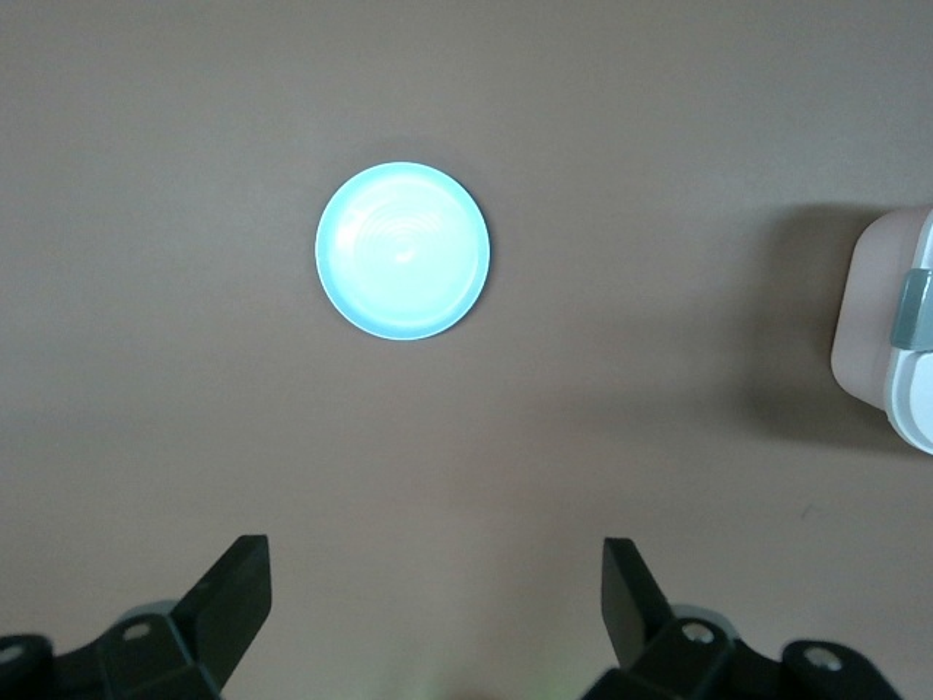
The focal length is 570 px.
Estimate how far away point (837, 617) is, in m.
0.654
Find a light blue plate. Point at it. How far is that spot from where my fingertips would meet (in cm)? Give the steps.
Where the fingertips would meet: at (435, 569), depth ≈ 16.4 cm
Light blue plate: at (403, 236), depth ≈ 60.2 cm
Forward = object depth − fingertip depth = 60.2 − 16.4 = 43.8 cm
Right of the fingertips ≈ -6.2 cm
Down from the fingertips ≈ -18.9 cm
Straight-line distance = √(forward² + right² + down²) = √(43.8² + (-6.2)² + (-18.9)²) = 48.1 cm
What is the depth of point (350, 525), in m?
0.670
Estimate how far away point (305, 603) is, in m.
0.690
